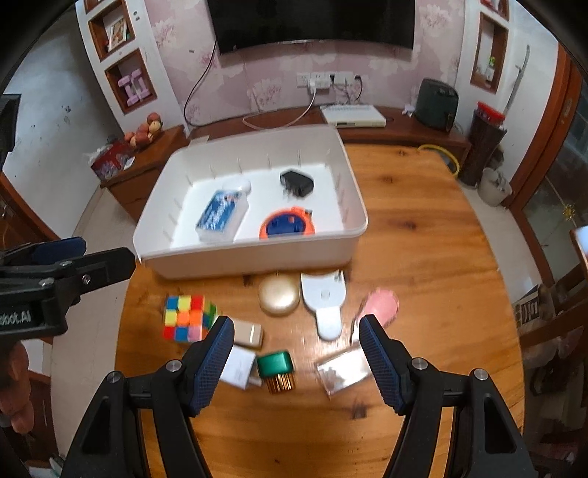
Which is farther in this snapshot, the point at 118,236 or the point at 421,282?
the point at 118,236

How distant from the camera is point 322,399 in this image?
22.5 centimetres

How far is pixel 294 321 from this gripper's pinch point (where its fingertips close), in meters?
0.152

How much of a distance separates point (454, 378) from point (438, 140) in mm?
1345

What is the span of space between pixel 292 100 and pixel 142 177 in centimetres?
96.9

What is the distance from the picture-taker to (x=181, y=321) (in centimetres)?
22.9

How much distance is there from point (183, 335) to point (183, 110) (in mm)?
1463

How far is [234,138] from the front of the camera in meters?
0.354

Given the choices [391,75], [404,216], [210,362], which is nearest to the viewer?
[210,362]

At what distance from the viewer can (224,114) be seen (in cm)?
116.8

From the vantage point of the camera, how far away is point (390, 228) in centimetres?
33.2

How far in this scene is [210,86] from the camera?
97.8 centimetres

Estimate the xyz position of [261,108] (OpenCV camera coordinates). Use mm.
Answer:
(-223, -935, 1165)

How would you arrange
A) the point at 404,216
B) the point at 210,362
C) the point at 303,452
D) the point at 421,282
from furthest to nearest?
1. the point at 404,216
2. the point at 421,282
3. the point at 303,452
4. the point at 210,362

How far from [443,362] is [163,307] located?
1.314 ft

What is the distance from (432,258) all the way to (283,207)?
25.2 cm

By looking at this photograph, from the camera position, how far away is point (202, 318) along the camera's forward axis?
9.12 inches

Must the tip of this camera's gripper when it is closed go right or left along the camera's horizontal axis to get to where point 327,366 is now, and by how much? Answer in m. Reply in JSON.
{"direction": "right", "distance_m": 0.031}

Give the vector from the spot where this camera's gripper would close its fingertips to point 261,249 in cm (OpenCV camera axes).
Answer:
(-4.1, -4.8, 11.9)

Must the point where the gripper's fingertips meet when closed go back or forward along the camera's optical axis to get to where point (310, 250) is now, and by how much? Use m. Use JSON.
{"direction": "forward", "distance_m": 0.128}

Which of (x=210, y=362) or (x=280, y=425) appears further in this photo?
(x=280, y=425)

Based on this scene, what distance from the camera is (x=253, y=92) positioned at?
1.061m

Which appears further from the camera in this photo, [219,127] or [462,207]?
[219,127]

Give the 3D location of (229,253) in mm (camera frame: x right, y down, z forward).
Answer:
(-77, -7, 252)

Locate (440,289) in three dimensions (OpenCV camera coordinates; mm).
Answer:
(204, 42, 275)

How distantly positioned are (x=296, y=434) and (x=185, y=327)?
0.586 ft

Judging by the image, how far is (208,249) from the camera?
0.240 m
